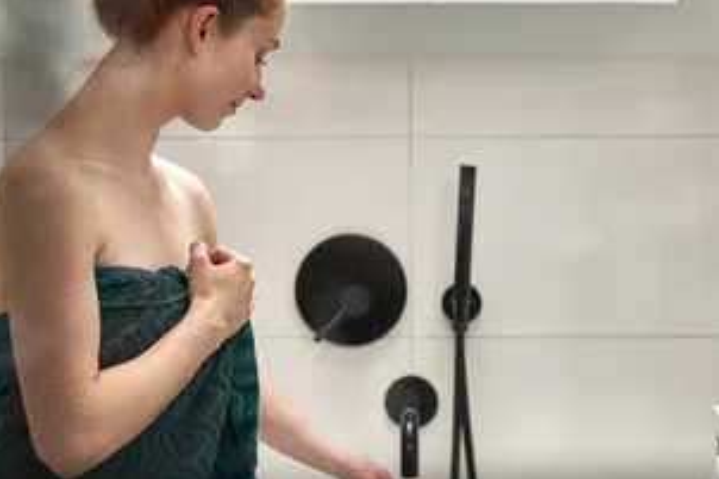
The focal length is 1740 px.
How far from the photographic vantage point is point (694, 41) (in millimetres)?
1683

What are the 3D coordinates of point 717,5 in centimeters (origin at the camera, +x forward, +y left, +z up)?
(165, -34, 22)

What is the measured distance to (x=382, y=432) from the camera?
1.56 metres

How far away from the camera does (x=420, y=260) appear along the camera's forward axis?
1.60 m

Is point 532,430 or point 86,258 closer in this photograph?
point 86,258

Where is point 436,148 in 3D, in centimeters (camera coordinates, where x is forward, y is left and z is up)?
(181, -8, 9)

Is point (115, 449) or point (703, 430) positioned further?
point (703, 430)

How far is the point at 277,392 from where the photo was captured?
146 cm

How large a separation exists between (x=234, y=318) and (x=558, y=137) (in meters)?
0.67

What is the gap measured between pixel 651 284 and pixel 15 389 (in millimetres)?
806

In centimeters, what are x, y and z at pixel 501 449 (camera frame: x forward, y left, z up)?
(155, -13, -19)

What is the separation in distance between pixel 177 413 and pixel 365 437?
0.98 feet

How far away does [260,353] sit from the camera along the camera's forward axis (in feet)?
4.77

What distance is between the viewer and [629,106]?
74.2 inches

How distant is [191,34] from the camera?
1.25 metres

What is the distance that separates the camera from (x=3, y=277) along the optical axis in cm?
121

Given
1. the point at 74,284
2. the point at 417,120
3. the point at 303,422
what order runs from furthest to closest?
the point at 417,120
the point at 303,422
the point at 74,284

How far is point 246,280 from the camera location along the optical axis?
1295 mm

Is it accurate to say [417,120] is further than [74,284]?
Yes

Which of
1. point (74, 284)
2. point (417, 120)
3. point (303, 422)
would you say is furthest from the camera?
point (417, 120)

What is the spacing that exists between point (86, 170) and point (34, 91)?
0.21 ft

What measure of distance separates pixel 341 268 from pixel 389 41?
0.73ft

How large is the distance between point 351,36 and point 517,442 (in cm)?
40
